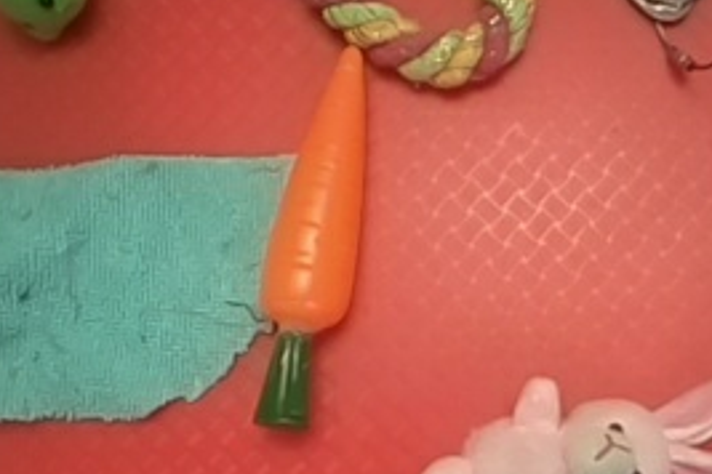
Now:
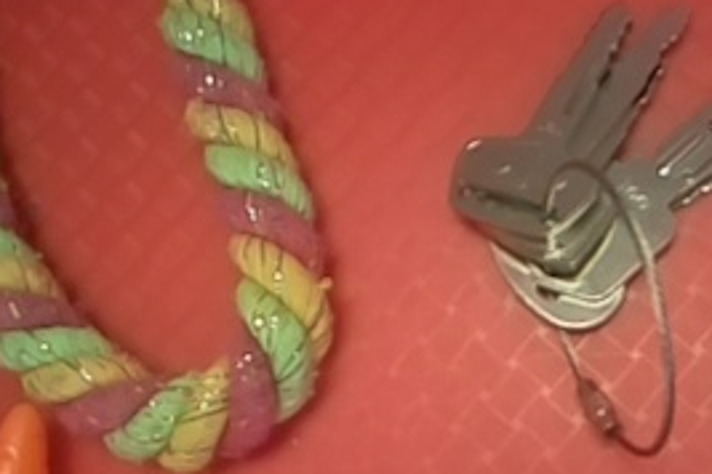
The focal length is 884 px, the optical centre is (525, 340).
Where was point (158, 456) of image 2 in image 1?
[440, 73]
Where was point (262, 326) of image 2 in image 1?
[505, 2]
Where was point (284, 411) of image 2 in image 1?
[510, 53]
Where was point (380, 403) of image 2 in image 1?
[555, 59]
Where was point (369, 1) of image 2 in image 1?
out of view
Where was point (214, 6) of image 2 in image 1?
out of view
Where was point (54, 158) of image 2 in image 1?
out of view
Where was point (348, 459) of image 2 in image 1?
[537, 88]
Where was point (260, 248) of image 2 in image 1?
out of view
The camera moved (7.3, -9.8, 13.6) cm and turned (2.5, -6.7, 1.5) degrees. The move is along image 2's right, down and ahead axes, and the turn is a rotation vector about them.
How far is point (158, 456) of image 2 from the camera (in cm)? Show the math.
Same point in image 1: (440, 73)
Lens distortion: small
With the camera's turn undone = (440, 73) rotated by (-2.5, 6.7, -1.5) degrees = (538, 117)
Parallax in x = 538 - 158 = 380 px
Pixels from centre = 538 - 525 = 13 px
Depth = (focal length * move right - pixels from centre * move ahead) / parallax = (884 * 7.3 - 13 * 13.6) / 380 = (6453.2 - 176.8) / 380 = 6276.4 / 380 = 16.5 cm
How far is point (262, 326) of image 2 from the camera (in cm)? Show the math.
Same point in image 1: (505, 2)
Lens distortion: small
With the camera's turn undone = (505, 2) rotated by (-2.5, 6.7, -1.5) degrees = (600, 44)
Parallax in x = 600 - 262 = 338 px
Pixels from centre = 600 - 525 = 75 px
Depth = (focal length * move right - pixels from centre * move ahead) / parallax = (884 * 7.3 - 75 * 13.6) / 338 = (6453.2 - 1020) / 338 = 5433.2 / 338 = 16.1 cm
